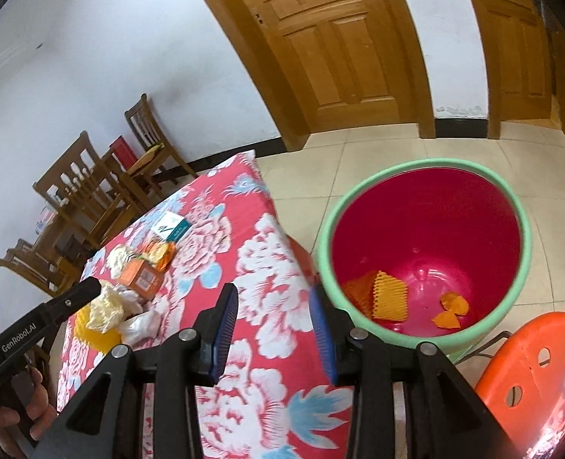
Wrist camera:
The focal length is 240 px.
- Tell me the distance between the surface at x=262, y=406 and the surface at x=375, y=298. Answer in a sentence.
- Measured point to point, the surface at x=262, y=406 and the surface at x=375, y=298 are 11.6in apart.
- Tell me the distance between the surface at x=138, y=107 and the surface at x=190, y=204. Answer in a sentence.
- Measured point to point, the surface at x=138, y=107 and the surface at x=190, y=204 are 70.3in apart.
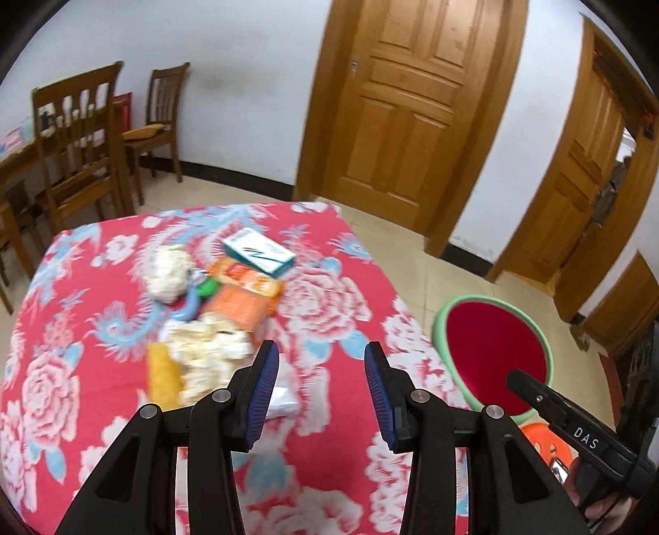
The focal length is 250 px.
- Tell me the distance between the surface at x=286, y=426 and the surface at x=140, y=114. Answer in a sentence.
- Measured point to point, the surface at x=286, y=426 and the surface at x=140, y=114 are 91.7in apart.
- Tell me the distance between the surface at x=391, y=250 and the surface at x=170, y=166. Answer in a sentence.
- Measured point to point, the surface at x=391, y=250 and the surface at x=170, y=166 are 70.9in apart.
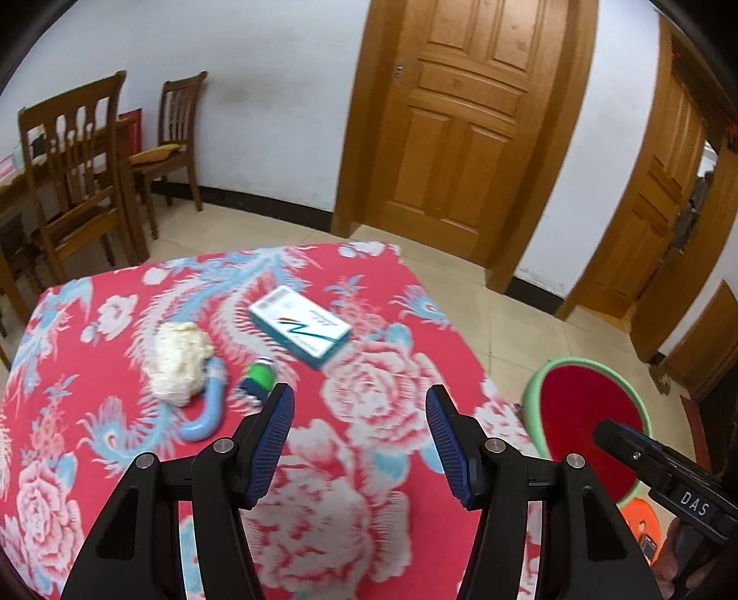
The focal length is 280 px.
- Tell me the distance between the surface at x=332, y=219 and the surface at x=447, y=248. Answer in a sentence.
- Measured point to point, the surface at x=332, y=219 and the surface at x=447, y=248 are 26.2in apart.
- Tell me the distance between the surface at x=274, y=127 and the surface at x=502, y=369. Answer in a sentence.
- Measured point to point, the surface at x=274, y=127 and the surface at x=502, y=369 are 62.1in apart.
